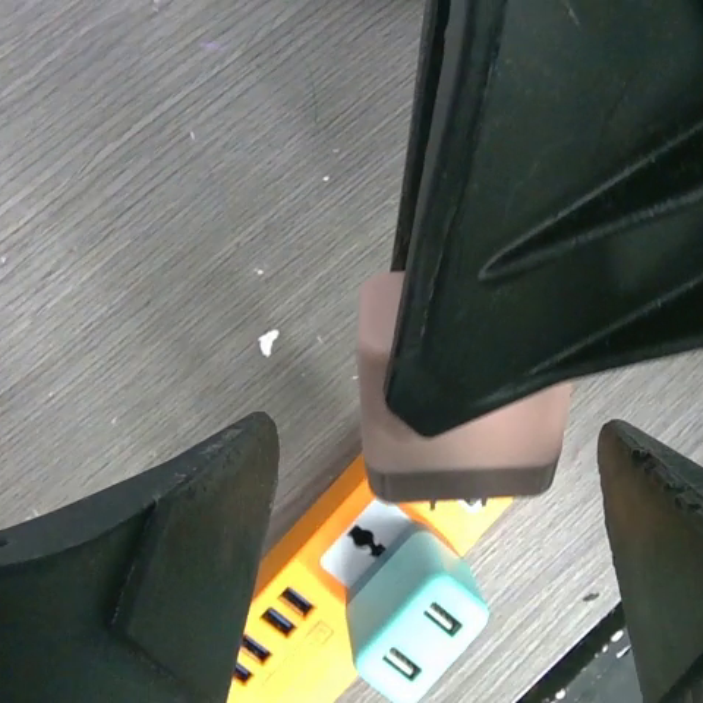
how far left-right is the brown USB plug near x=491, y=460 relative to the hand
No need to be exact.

1 cm to the right

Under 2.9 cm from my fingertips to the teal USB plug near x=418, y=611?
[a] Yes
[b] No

[b] No

